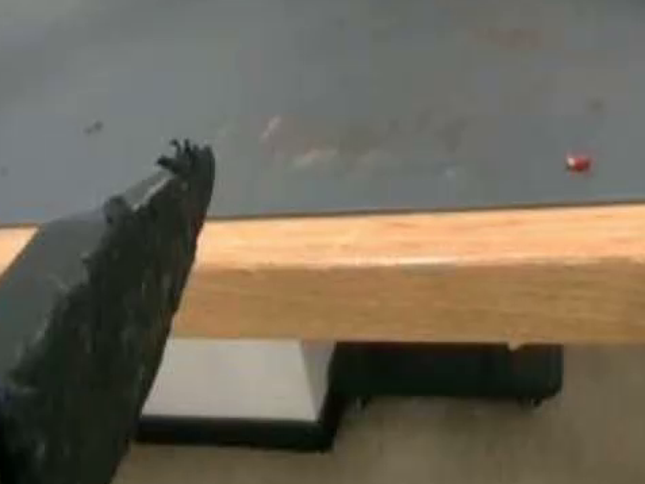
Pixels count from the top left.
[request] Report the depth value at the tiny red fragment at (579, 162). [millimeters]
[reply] approx. 229 millimeters
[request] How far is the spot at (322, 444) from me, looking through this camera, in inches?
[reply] approx. 50.2 inches
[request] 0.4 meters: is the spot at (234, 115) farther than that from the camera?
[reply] no
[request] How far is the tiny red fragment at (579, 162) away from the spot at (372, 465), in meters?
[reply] approx. 1.036 meters
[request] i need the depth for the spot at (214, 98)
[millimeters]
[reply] approx. 344 millimeters
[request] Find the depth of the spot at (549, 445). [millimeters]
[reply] approx. 1131 millimeters
